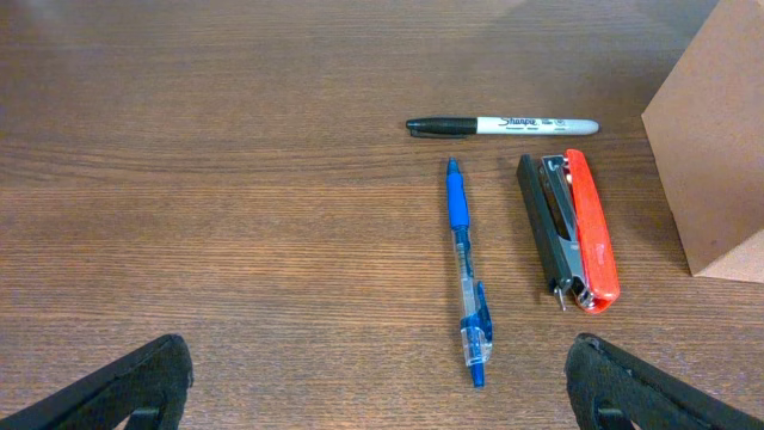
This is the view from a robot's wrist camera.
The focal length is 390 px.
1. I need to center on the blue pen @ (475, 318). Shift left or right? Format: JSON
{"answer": "right"}
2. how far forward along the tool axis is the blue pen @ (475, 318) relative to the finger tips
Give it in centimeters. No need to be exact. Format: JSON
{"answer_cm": 9}
